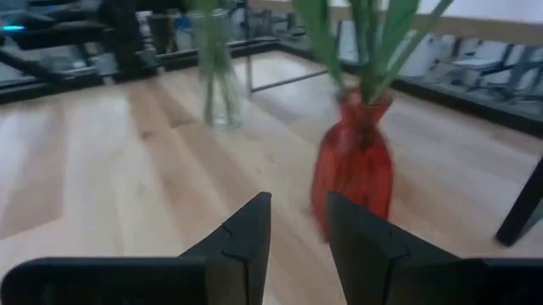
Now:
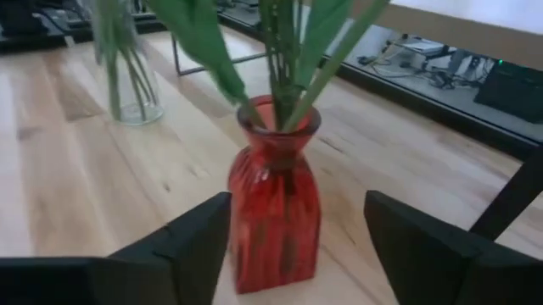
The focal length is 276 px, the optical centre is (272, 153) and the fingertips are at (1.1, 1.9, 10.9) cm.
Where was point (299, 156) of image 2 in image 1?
[378, 125]
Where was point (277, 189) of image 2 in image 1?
[361, 151]
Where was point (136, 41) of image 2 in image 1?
[228, 62]
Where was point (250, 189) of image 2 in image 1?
[339, 156]
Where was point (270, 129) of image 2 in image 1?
[358, 102]
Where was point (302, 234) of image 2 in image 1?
[378, 192]
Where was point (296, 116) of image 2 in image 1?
[380, 89]
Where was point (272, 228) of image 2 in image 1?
[355, 188]
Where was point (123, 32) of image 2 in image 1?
[220, 56]
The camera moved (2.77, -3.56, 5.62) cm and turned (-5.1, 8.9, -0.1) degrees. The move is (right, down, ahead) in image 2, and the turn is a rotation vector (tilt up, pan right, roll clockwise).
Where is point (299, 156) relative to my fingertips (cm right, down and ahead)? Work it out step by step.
Match in image 1: (378, 125)
Lens distortion: small
With the camera's turn undone = (378, 125) rotated by (5.1, -8.9, 0.1) degrees = (332, 102)
Disparity in y = 102 - 156 = -54 px
Pixels from centre = 102 - 153 = -51 px
Depth = (focal length · move down - pixels from centre · move ahead) / disparity = (276 · (-3.56) - (-51) · 5.62) / (-54) = (-982.56 - (-286.62)) / (-54) = -695.94 / (-54) = 12.9 cm
Right of the camera = (x - centre x) · depth / focal length = (299 - 272) · 12.9 / 276 = 1.3 cm
Down from the camera = (y - centre y) · depth / focal length = (156 - 153) · 12.9 / 276 = 0.1 cm
Offset = (right, down, depth) - fingertips = (1.3, 0.1, 12.9) - (1.1, 1.9, 10.9) = (0.2, -1.8, 2.0) cm
Is that point where the fingertips would close? no
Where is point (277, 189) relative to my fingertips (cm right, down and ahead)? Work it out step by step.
Match in image 1: (361, 151)
Lens distortion: small
With the camera's turn undone = (361, 151) rotated by (5.1, -8.9, 0.1) degrees = (316, 127)
Disparity in y = 127 - 189 = -62 px
Pixels from centre = 127 - 153 = -26 px
Depth = (focal length · move down - pixels from centre · move ahead) / disparity = (276 · (-3.56) - (-26) · 5.62) / (-62) = (-982.56 - (-146.12)) / (-62) = -836.44 / (-62) = 13.5 cm
Right of the camera = (x - centre x) · depth / focal length = (277 - 272) · 13.5 / 276 = 0.2 cm
Down from the camera = (y - centre y) · depth / focal length = (189 - 153) · 13.5 / 276 = 1.8 cm
Offset = (right, down, depth) - fingertips = (0.2, 1.8, 13.5) - (1.1, 1.9, 10.9) = (-0.9, -0.1, 2.6) cm
Is that point where the fingertips would close? no
